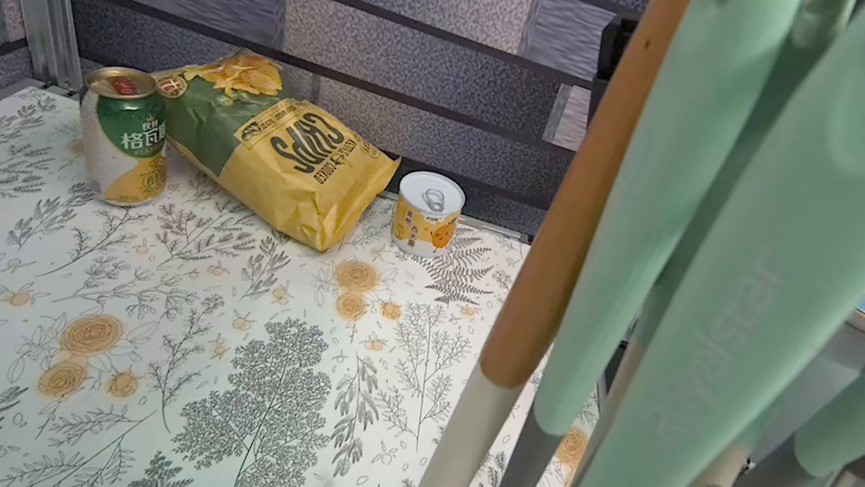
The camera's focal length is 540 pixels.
the small tin depth value (cm):
59.1
the small tin grasp width (cm):
7.0
